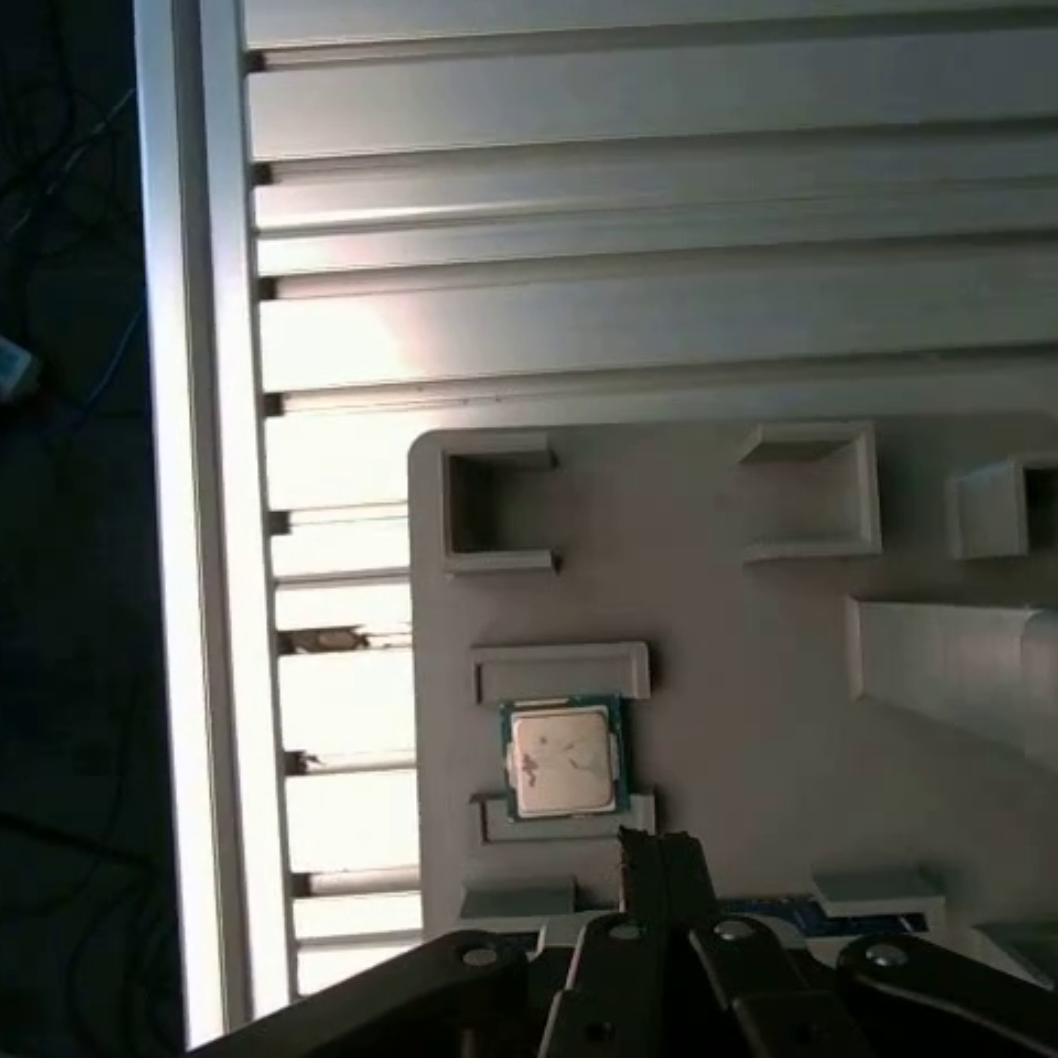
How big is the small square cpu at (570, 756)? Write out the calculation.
True span ≈ 3.7 cm
Opposite edges: (504, 762), (623, 753)
Span in the image = √((623 − 504)² + (762 − 753)²) = 119 px
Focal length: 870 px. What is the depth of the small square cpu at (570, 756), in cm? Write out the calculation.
Depth = focal length × true span / span in the image = 870 × 3.7 / 119 = 27.1 cm
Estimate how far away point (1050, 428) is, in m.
0.29
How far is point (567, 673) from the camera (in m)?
0.27
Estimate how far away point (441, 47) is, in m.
0.30
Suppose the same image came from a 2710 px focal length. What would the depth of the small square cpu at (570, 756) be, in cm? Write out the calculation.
Depth = focal length × true span / span in the image = 2710 × 3.7 / 119 = 84.3 cm
